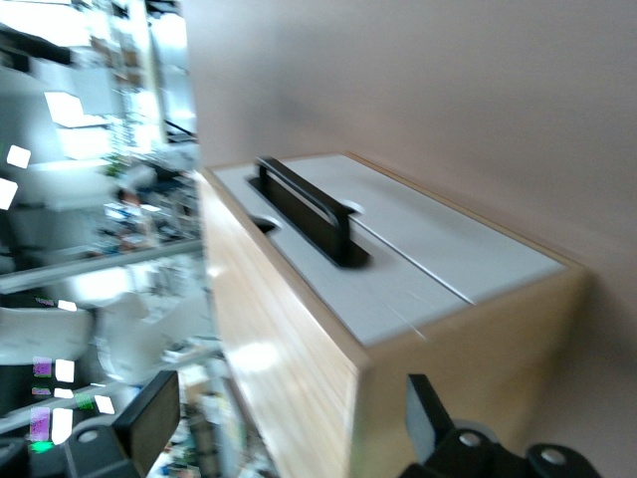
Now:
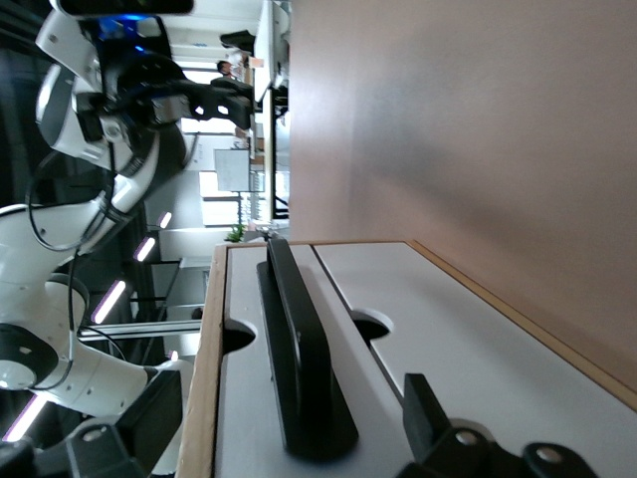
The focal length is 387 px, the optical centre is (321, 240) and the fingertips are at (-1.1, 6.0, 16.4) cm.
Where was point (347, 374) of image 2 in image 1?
[352, 234]
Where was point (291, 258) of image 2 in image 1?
[286, 167]
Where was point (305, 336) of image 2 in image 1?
[336, 209]
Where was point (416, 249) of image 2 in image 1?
[351, 157]
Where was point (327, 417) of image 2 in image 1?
[351, 250]
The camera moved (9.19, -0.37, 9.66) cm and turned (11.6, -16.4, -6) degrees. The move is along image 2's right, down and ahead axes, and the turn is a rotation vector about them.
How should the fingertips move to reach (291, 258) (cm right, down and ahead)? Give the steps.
Match in image 1: (286, 167)
Lens distortion: small
Corrected for the turn = (286, 167) rotated by (-11.6, 16.4, 6) degrees = (401, 249)
Shift in x = 401 - 291 = 110 px
Pixels from centre = 401 - 321 = 80 px
Depth = (focal length * move right - pixels from centre * move ahead) / shift = (387 * 9.19 - 80 * 9.66) / 110 = (3556.53 - 772.8) / 110 = 2783.73 / 110 = 25.3 cm
Right of the camera = (x - centre x) * depth / focal length = (291 - 321) * 25.3 / 387 = -2.0 cm
Down from the camera = (y - centre y) * depth / focal length = (258 - 240) * 25.3 / 387 = 1.2 cm
From the fingertips = (right, down, depth) - fingertips = (-2.0, 1.2, 25.3) - (-1.1, 6.0, 16.4) = (-0.9, -4.8, 8.9) cm
If I closed now, would that point be between the fingertips? no
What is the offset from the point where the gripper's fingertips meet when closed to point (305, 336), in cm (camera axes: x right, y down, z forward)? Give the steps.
Match in image 1: (336, 209)
Lens distortion: small
Corrected for the turn = (336, 209) rotated by (-11.6, 16.4, 6) degrees = (451, 296)
Shift in x = 451 - 305 = 146 px
Pixels from centre = 451 - 321 = 130 px
Depth = (focal length * move right - pixels from centre * move ahead) / shift = (387 * 9.19 - 130 * 9.66) / 146 = (3556.53 - 1255.8) / 146 = 2300.73 / 146 = 15.8 cm
Right of the camera = (x - centre x) * depth / focal length = (305 - 321) * 15.8 / 387 = -0.7 cm
Down from the camera = (y - centre y) * depth / focal length = (336 - 240) * 15.8 / 387 = 3.9 cm
From the fingertips = (right, down, depth) - fingertips = (-0.7, 3.9, 15.8) - (-1.1, 6.0, 16.4) = (0.4, -2.1, -0.6) cm
If I closed now, would that point be between the fingertips? no
